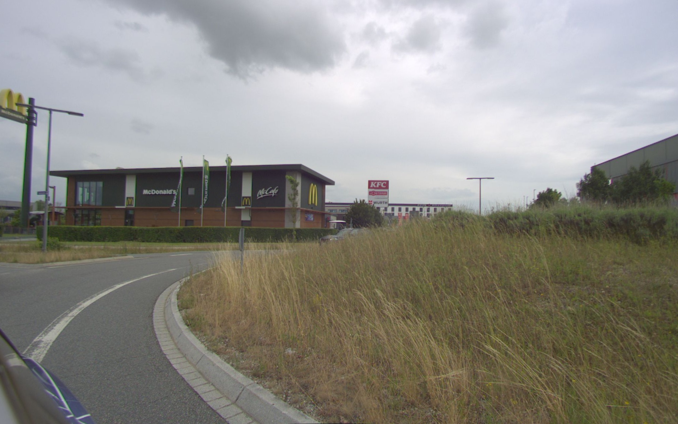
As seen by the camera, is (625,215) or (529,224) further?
(529,224)

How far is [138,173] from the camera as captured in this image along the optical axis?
49.4 m

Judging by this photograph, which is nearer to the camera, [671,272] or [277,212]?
[671,272]

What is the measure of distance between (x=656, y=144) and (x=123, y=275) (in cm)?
5388

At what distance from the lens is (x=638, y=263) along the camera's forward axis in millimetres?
5549

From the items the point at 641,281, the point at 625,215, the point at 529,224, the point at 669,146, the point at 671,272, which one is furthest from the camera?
the point at 669,146

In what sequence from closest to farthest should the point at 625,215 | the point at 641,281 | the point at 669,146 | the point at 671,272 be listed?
1. the point at 641,281
2. the point at 671,272
3. the point at 625,215
4. the point at 669,146

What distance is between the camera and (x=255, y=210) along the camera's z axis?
44850 mm

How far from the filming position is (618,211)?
718cm

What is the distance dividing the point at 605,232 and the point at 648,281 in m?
3.00

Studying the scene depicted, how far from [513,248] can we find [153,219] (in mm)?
52623

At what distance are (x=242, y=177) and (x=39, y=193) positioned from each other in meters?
30.8

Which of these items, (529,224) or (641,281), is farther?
(529,224)

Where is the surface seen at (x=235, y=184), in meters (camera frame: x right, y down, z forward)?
(-13.33, -3.42, 47.61)

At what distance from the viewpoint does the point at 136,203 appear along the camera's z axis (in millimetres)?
51303

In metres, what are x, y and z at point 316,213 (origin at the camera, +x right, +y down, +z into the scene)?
(-2.45, 0.38, 49.87)

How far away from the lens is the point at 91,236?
35.2m

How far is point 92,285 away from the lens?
905 cm

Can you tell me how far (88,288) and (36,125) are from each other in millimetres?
62166

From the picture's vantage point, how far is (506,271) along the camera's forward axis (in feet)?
18.4

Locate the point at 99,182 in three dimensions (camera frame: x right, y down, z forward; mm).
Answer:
(-35374, -4084, 53210)

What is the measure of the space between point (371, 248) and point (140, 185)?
52106 mm

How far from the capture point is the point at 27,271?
12.6m
